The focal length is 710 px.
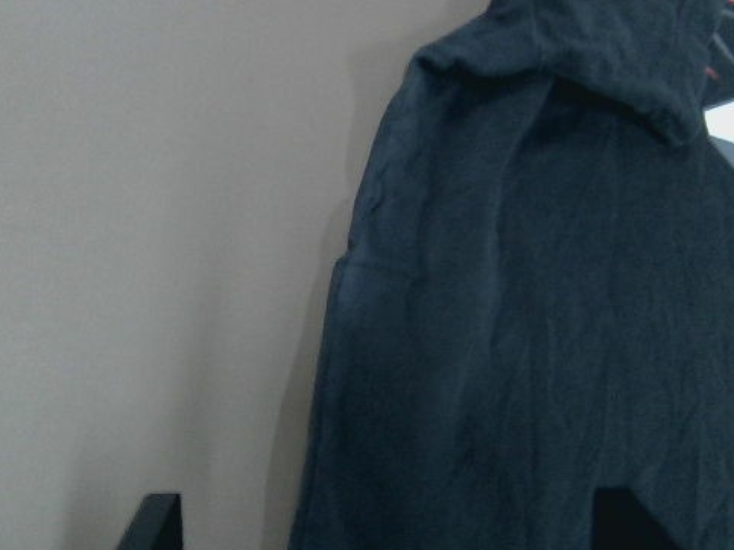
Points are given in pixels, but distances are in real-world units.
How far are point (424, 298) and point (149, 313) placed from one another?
11.3 cm

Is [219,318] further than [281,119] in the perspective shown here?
No

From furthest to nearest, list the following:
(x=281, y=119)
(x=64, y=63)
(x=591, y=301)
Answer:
(x=591, y=301) → (x=281, y=119) → (x=64, y=63)

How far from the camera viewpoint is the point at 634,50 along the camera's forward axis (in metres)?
0.374

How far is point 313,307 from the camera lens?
286 millimetres

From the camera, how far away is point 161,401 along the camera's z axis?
0.818 ft

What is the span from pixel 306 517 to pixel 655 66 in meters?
0.292

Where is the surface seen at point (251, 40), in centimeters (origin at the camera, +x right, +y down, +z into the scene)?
(-5.0, -10.2, 30.0)

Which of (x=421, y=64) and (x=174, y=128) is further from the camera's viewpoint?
(x=421, y=64)

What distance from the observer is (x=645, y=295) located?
360 mm

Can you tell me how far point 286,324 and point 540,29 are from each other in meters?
0.196

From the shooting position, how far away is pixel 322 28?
1.045 feet

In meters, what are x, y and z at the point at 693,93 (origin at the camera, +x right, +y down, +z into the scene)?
(0.180, -0.100, 0.395)

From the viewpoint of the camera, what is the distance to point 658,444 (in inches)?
13.35

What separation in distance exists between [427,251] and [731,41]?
27.7cm

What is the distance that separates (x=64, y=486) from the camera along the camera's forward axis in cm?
22.8

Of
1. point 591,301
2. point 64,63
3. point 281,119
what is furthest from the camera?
point 591,301

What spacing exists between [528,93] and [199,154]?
0.533ft

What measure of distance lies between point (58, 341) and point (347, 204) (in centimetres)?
12.8

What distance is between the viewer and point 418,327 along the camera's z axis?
0.968 ft

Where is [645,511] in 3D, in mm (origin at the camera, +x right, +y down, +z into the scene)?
(53, 45, 139)

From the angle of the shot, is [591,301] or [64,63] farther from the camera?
[591,301]

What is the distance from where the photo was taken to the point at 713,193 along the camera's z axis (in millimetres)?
401
